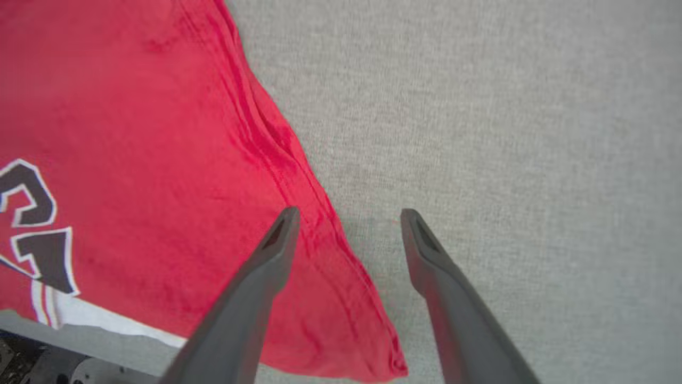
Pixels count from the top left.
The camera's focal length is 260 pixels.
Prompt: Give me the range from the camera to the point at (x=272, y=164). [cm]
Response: approximately 15.1 centimetres

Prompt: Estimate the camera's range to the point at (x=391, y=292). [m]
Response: approximately 0.150 metres

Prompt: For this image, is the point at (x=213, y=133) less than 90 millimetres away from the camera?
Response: no

